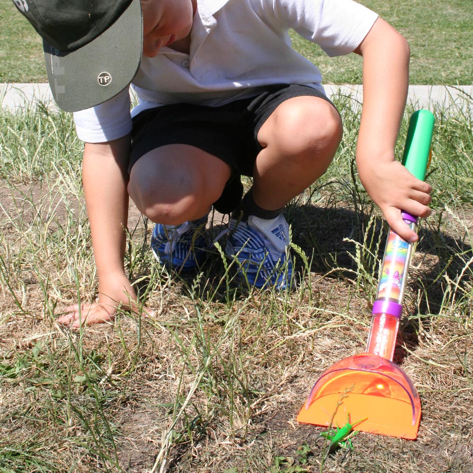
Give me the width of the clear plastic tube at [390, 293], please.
Probably around 0.04 metres.
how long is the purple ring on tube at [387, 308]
Best guess, 0.04 metres.
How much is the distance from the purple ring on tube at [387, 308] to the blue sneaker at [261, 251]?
About 0.32 metres apart.
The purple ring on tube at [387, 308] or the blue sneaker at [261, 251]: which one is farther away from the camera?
My answer is the blue sneaker.
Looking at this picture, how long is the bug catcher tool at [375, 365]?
Roughly 0.44 metres.
